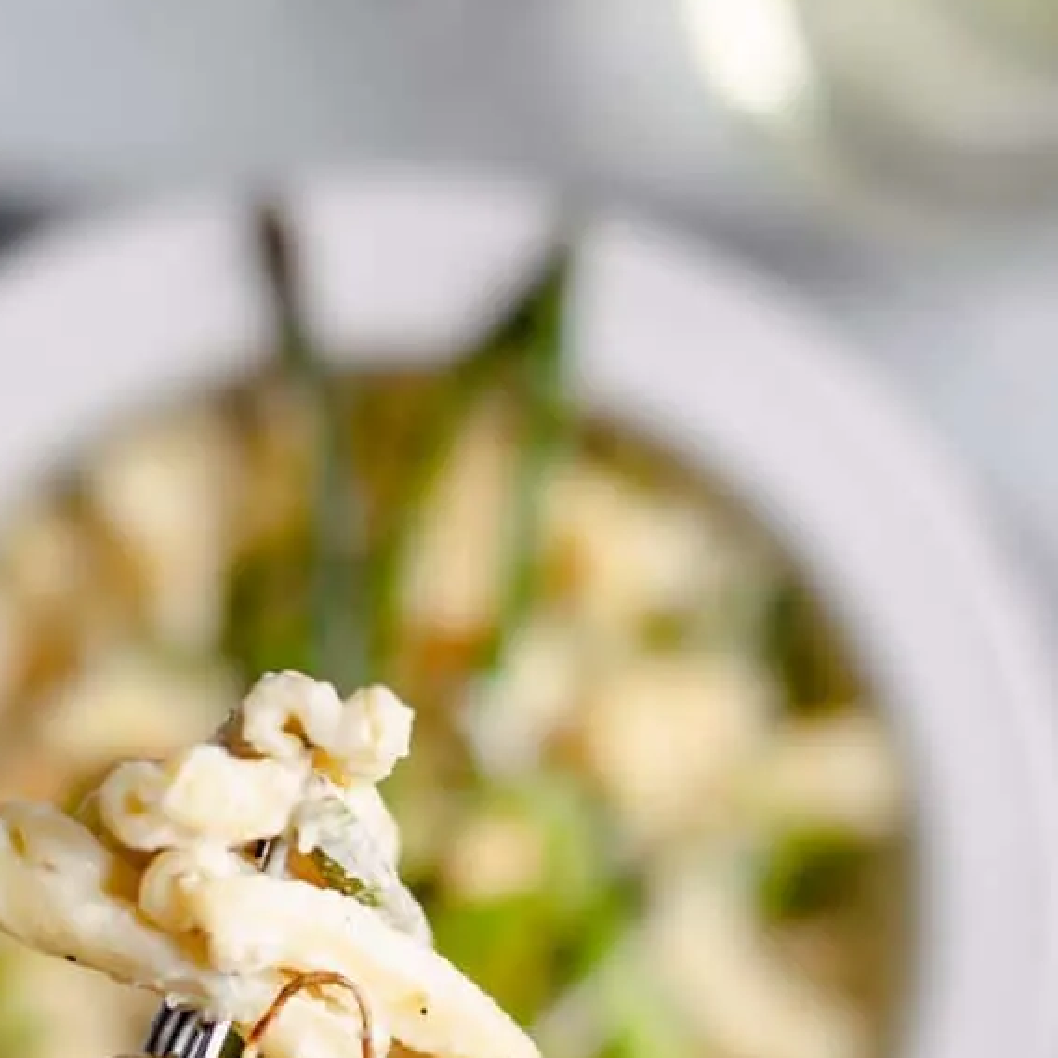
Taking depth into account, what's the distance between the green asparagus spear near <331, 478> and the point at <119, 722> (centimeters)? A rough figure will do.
5
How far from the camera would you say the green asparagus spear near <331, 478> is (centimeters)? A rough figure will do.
57
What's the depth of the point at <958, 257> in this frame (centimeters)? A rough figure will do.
61
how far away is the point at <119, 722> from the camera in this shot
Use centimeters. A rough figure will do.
56
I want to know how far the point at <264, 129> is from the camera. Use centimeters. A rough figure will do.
61
